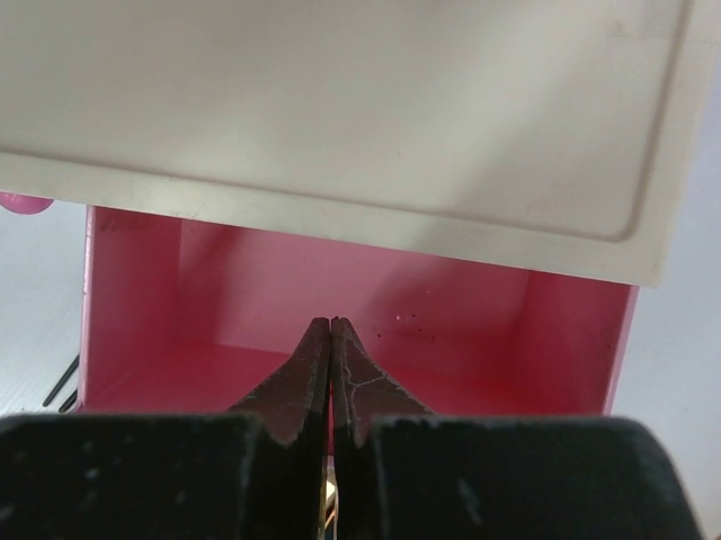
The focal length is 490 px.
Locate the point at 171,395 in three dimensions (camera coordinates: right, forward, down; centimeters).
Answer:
(-6.3, 15.9, 4.2)

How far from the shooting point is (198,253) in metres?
0.195

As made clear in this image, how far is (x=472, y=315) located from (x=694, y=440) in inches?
11.97

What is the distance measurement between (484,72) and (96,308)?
11.9cm

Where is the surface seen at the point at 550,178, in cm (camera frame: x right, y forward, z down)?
(4.5, 12.0, -2.2)

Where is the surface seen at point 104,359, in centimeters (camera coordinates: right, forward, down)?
(-7.6, 14.0, 2.7)

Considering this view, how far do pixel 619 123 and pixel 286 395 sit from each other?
10.0 centimetres

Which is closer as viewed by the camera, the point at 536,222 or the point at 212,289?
the point at 536,222

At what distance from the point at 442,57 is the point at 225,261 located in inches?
4.77

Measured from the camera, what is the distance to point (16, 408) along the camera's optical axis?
0.372 meters

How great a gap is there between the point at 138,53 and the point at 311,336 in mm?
79

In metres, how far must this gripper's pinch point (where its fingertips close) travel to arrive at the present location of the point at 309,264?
0.057

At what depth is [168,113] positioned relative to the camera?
11.3 cm

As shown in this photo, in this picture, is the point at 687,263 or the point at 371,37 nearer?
the point at 371,37

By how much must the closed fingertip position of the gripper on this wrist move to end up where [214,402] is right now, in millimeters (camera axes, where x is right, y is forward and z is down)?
(-39, 12, 27)

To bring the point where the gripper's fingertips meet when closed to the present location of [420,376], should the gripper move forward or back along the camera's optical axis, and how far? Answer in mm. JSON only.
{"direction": "forward", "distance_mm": 58}

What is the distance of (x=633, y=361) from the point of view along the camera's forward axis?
0.380 metres

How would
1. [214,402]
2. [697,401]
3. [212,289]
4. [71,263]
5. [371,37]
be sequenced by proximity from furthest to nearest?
1. [697,401]
2. [71,263]
3. [212,289]
4. [214,402]
5. [371,37]

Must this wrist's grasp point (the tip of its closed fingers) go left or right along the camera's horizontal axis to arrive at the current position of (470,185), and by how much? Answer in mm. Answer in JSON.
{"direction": "right", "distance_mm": 36}

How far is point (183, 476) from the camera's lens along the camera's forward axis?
0.031 metres

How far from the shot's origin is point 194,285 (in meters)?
0.196

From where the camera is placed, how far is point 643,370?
0.381 metres

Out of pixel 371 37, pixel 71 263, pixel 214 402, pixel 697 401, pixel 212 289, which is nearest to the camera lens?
pixel 371 37

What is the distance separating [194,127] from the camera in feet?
0.372

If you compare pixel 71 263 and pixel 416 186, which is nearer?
pixel 416 186

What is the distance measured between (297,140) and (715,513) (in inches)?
18.51

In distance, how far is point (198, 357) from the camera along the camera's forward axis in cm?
18.8
